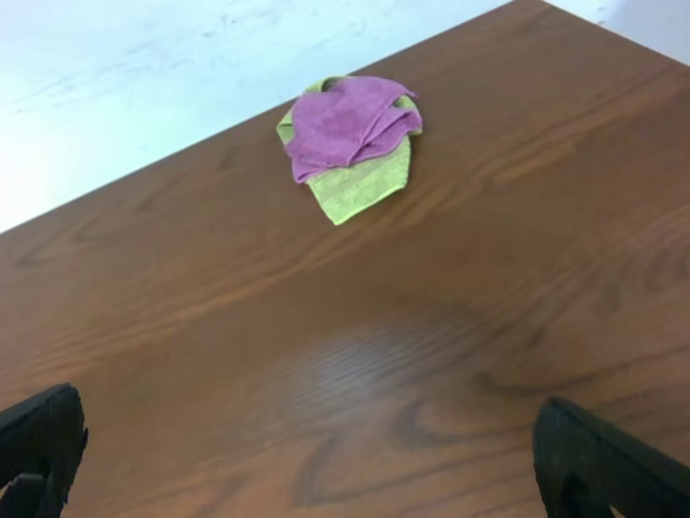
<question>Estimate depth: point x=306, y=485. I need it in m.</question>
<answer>about 0.370 m</answer>
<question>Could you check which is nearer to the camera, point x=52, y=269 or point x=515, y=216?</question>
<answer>point x=515, y=216</answer>
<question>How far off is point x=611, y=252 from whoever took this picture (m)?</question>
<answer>about 0.439 m</answer>
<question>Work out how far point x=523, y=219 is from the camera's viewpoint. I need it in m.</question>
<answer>about 0.486 m</answer>
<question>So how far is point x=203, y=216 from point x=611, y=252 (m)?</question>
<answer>about 0.467 m</answer>
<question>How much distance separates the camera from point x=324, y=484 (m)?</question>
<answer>about 0.368 m</answer>
